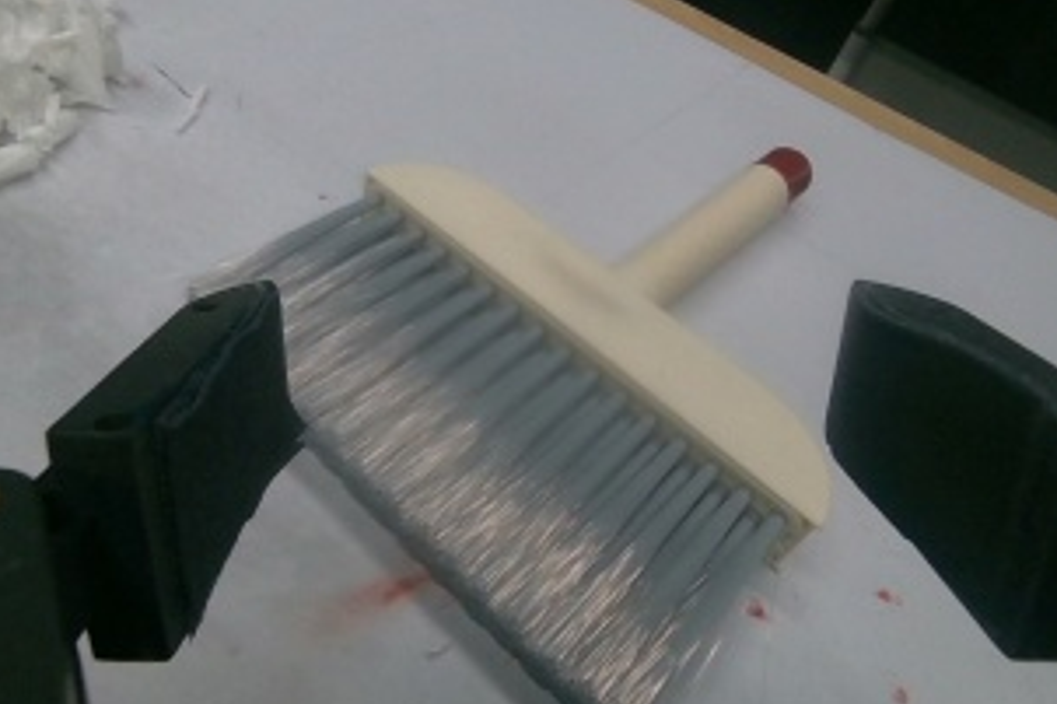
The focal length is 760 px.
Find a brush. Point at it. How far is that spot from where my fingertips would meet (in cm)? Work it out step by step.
Where the fingertips would meet: pixel (559, 348), depth ≈ 11.2 cm
Brush: pixel (586, 471), depth ≈ 18.6 cm
Forward = object depth - fingertip depth = 18.6 - 11.2 = 7.4 cm
Right of the fingertips ≈ 1.2 cm
Down from the fingertips ≈ 3.4 cm
Total distance = sqrt(forward^2 + right^2 + down^2) = sqrt(7.4^2 + 1.2^2 + 3.4^2) = 8.2 cm
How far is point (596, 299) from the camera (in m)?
0.218
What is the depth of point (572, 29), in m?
0.408
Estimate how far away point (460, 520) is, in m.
0.171
